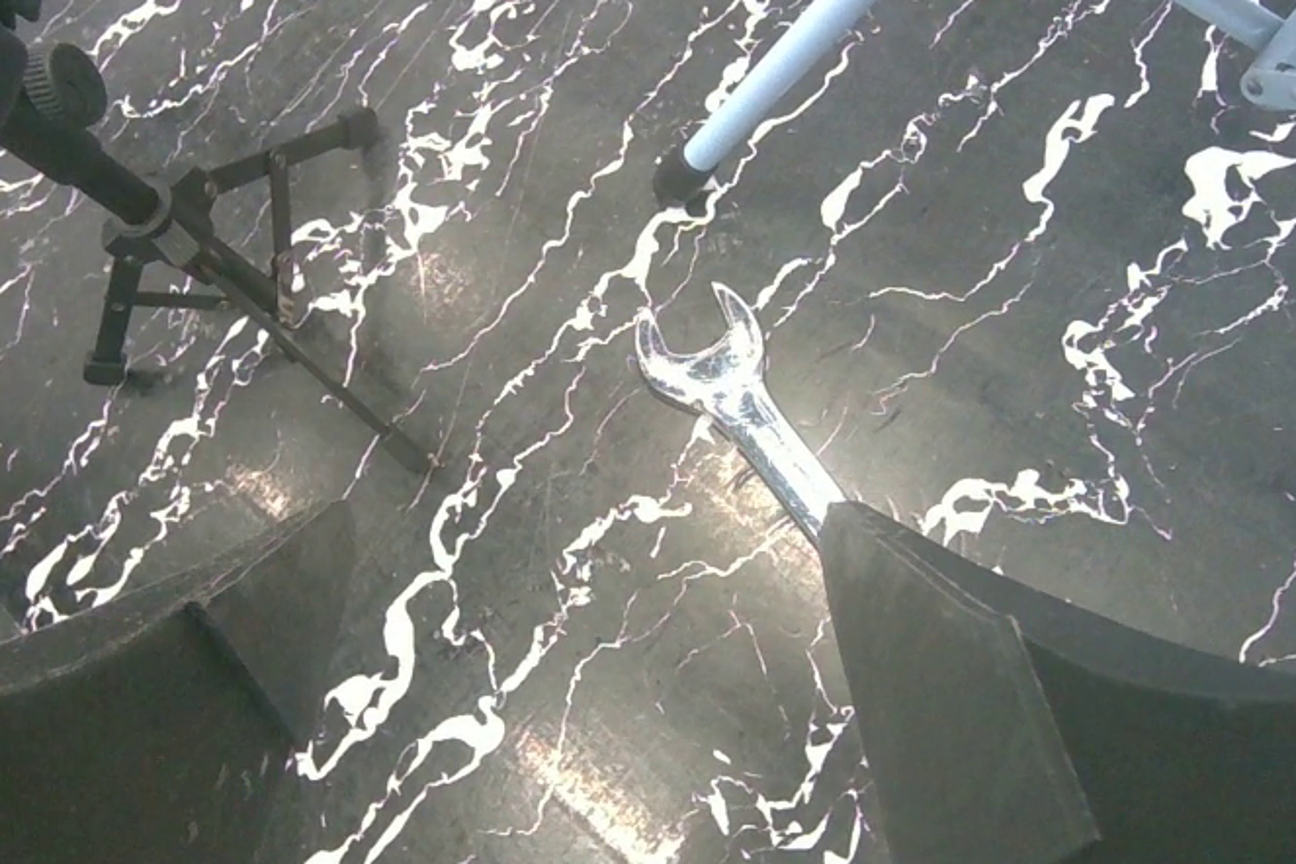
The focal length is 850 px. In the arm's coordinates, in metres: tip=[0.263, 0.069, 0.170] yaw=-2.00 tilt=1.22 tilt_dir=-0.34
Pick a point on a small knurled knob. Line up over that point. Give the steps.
Small knurled knob: at (67, 96)
Spot straight below the gripper: (682, 607)
Offset right in the image ~ -0.144 m
Offset up in the image ~ 0.123 m
Image right, in the arm's axes = (cos(yaw), sin(yaw)) = (cos(-2.00), sin(-2.00)) = (-0.416, -0.909)
Image up, in the arm's axes = (-sin(yaw), cos(yaw)) = (0.909, -0.416)
Move = offset right * image right + offset up * image up = -0.144 * (-0.416, -0.909) + 0.123 * (0.909, -0.416) = (0.172, 0.080) m
Target = tip + move = (0.263, 0.069) + (0.172, 0.080) = (0.435, 0.149) m
Length of the move = sqrt(0.172**2 + 0.080**2) = 0.190 m
Already lined up (within 0.02 m)? 0.190 >= 0.02, so no
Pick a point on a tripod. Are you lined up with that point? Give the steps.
Tripod: at (159, 231)
Spot straight below the gripper: (682, 607)
Offset right in the image ~ -0.164 m
Offset up in the image ~ 0.121 m
Image right, in the arm's axes = (cos(yaw), sin(yaw)) = (cos(-2.00), sin(-2.00)) = (-0.416, -0.909)
Image up, in the arm's axes = (-sin(yaw), cos(yaw)) = (0.909, -0.416)
Move = offset right * image right + offset up * image up = -0.164 * (-0.416, -0.909) + 0.121 * (0.909, -0.416) = (0.178, 0.099) m
Target = tip + move = (0.263, 0.069) + (0.178, 0.099) = (0.441, 0.168) m
Length of the move = sqrt(0.178**2 + 0.099**2) = 0.204 m
Lined up (within 0.02 m)? 0.204 >= 0.02, so no
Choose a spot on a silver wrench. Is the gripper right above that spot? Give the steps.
Silver wrench: at (706, 380)
Spot straight below the gripper: (682, 607)
Offset right in the image ~ 0.012 m
Offset up in the image ~ 0.081 m
Image right, in the arm's axes = (cos(yaw), sin(yaw)) = (cos(-2.00), sin(-2.00)) = (-0.416, -0.909)
Image up, in the arm's axes = (-sin(yaw), cos(yaw)) = (0.909, -0.416)
Move = offset right * image right + offset up * image up = 0.012 * (-0.416, -0.909) + 0.081 * (0.909, -0.416) = (0.069, -0.045) m
Target = tip + move = (0.263, 0.069) + (0.069, -0.045) = (0.332, 0.024) m
Length of the move = sqrt(0.069**2 + (-0.045)**2) = 0.082 m
Lined up (within 0.02 m)? 0.082 >= 0.02, so no
